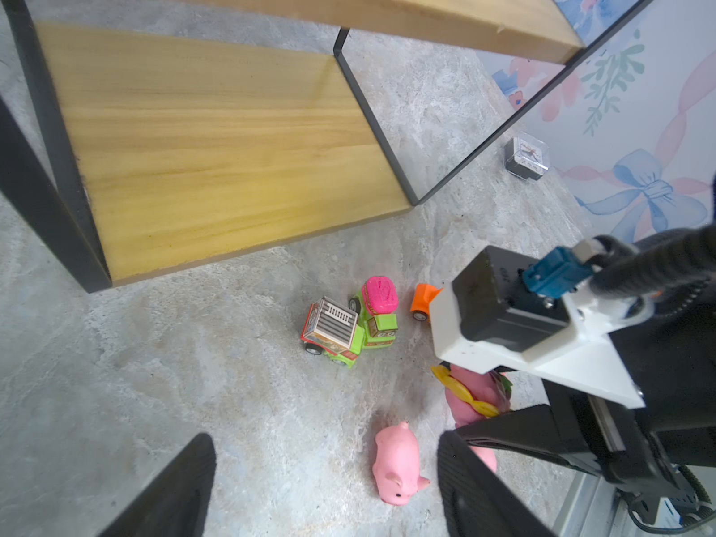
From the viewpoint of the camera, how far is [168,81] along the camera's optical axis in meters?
0.235

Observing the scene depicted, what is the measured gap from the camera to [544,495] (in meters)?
0.294

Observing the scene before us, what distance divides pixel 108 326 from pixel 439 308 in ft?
0.627

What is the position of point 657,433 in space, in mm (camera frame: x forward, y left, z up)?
(174, -156, -81)

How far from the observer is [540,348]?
0.424 ft

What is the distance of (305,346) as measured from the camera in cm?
22.6

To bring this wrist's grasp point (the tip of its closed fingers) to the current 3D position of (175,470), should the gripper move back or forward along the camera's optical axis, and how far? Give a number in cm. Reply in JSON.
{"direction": "back", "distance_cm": 2.2}

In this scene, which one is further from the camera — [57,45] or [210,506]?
[57,45]

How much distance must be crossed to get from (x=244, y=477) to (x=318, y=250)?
0.539 ft

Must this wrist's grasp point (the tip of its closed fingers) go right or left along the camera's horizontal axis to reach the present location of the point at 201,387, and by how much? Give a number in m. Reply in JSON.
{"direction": "left", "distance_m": 0.090}

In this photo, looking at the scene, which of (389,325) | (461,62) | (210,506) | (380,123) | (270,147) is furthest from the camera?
(461,62)

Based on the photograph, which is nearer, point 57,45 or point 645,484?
point 645,484

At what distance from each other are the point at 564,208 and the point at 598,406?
18.52 inches

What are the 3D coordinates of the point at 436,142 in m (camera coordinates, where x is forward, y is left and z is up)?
(0.424, -0.104, 0.159)

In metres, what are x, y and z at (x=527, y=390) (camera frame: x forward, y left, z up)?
(0.334, -0.175, -0.120)

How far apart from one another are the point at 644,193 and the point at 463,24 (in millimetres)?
627

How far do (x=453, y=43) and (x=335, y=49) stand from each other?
0.280 meters

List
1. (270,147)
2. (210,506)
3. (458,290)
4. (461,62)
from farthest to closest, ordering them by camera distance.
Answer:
(461,62) → (270,147) → (210,506) → (458,290)

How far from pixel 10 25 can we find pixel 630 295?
0.377m

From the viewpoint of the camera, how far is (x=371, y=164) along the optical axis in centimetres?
32.2

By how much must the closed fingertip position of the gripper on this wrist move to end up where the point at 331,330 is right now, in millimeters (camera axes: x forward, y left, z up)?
(109, 8, 13)

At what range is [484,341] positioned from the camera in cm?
13.0

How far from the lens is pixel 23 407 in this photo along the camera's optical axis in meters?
0.137

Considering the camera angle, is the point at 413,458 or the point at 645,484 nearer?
the point at 645,484

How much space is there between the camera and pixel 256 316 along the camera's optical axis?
21.6 centimetres

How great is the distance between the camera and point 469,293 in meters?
0.131

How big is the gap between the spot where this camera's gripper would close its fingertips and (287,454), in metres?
0.125
